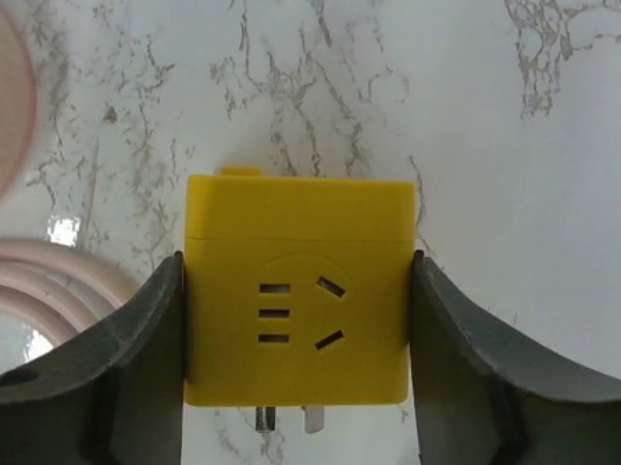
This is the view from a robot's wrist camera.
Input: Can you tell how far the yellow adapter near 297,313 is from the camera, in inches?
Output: 5.3 inches
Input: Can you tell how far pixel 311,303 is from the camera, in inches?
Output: 5.3 inches
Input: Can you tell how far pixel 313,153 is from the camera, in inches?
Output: 7.6 inches
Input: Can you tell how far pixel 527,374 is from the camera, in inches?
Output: 2.9 inches
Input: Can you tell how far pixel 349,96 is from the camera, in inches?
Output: 7.6 inches
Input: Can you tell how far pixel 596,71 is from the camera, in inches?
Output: 8.0 inches
